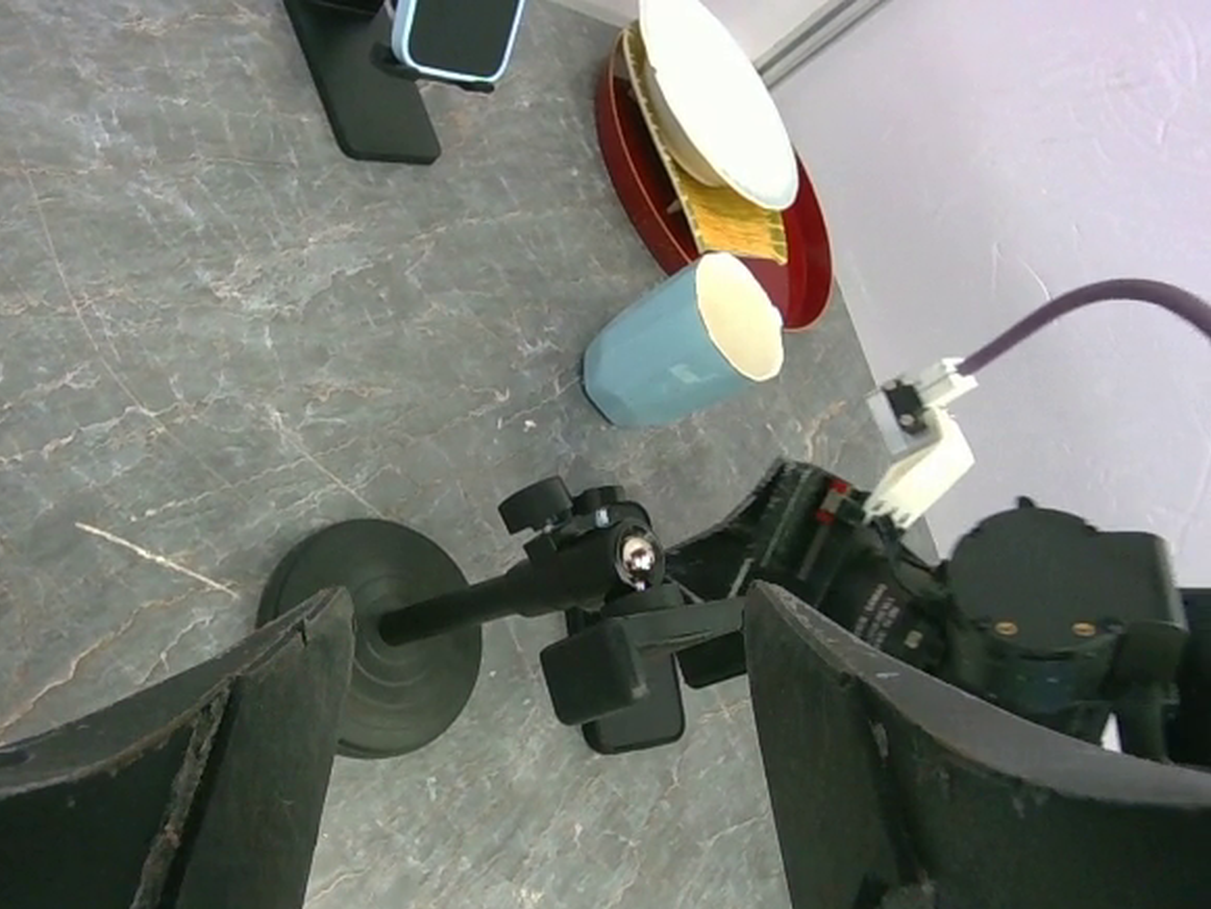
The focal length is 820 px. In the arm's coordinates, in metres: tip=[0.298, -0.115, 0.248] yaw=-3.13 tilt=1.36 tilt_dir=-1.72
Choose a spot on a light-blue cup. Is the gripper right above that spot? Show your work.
Light-blue cup: at (697, 342)
Going straight down, the gripper lands at: (180, 748)
Gap right in the image: about 0.209 m
Gap up in the image: about 0.227 m
Image right, in the arm's axes = (cos(yaw), sin(yaw)) = (cos(-3.13), sin(-3.13)) = (-1.000, -0.012)
Image up, in the arm's axes = (-sin(yaw), cos(yaw)) = (0.012, -1.000)
Move = gap right * image right + gap up * image up = 0.209 * (-1.000, -0.012) + 0.227 * (0.012, -1.000) = (-0.206, -0.230) m
Goal = tip + move = (0.298, -0.115) + (-0.206, -0.230) = (0.092, -0.345) m
Length of the move = sqrt((-0.206)^2 + (-0.230)^2) = 0.309 m
Lined up (within 0.02 m)? 0.309 >= 0.02, so no
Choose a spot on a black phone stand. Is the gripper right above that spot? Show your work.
Black phone stand: at (367, 88)
Going straight down, the gripper lands at: (180, 748)
Gap right in the image: about 0.031 m
Gap up in the image: about 0.378 m
Image right, in the arm's axes = (cos(yaw), sin(yaw)) = (cos(-3.13), sin(-3.13)) = (-1.000, -0.012)
Image up, in the arm's axes = (-sin(yaw), cos(yaw)) = (0.012, -1.000)
Move = gap right * image right + gap up * image up = 0.031 * (-1.000, -0.012) + 0.378 * (0.012, -1.000) = (-0.026, -0.378) m
Goal = tip + move = (0.298, -0.115) + (-0.026, -0.378) = (0.272, -0.493) m
Length of the move = sqrt((-0.026)^2 + (-0.378)^2) = 0.379 m
Lined up (within 0.02 m)? 0.379 >= 0.02, so no
